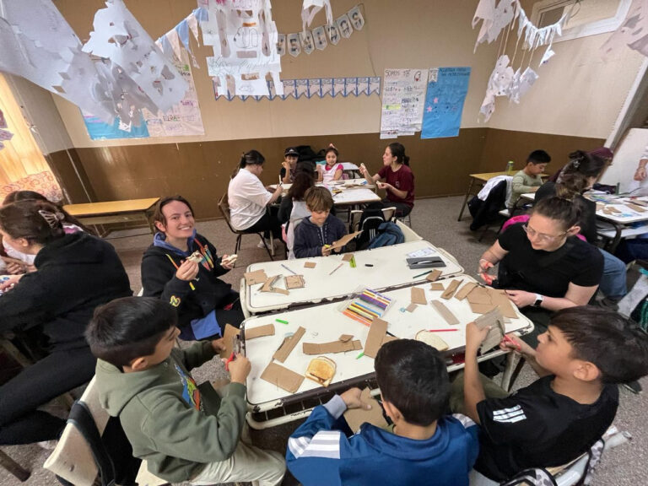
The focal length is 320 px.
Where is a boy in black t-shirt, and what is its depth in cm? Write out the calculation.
Pixel: (556, 392)
Endpoints: (475, 465), (635, 325)
Size in the image = sqrt((635 - 475)^2 + (465 - 325)^2) = 213 px
Physical size ≈ 55.4 cm
Depth = focal length * physical size / size in the image = 320 * 55.4 / 213 = 83.2 cm
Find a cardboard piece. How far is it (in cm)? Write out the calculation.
Pixel: (331, 347)
Endpoints: (302, 348), (361, 345)
Size in the image = sqrt((361 - 302)^2 + (348 - 345)^2) = 59 px
Physical size ≈ 20.4 cm
Depth = focal length * physical size / size in the image = 320 * 20.4 / 59 = 110.6 cm
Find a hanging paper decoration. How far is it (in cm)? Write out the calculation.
Pixel: (313, 89)
Endpoints: (215, 94), (379, 85)
Size in the image = sqrt((379 - 215)^2 + (94 - 85)^2) = 164 px
Physical size ≈ 180.0 cm
Depth = focal length * physical size / size in the image = 320 * 180.0 / 164 = 351.2 cm
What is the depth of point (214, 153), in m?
3.510
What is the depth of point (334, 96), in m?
3.552
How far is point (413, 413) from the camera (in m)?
0.761
